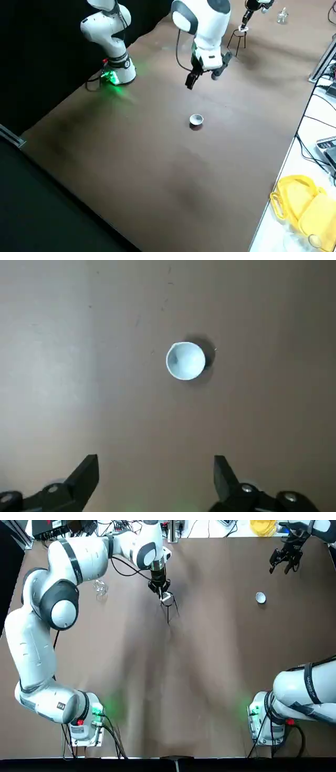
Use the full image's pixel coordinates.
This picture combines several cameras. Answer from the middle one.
What's the range from the camera to the crucible at (x=186, y=360)? Use a full sentence.
=> From the viewpoint of this photo, the crucible at (x=186, y=360) is 36.0 cm away.
For the crucible at (x=186, y=360), is its width over 3 cm?
=> Yes
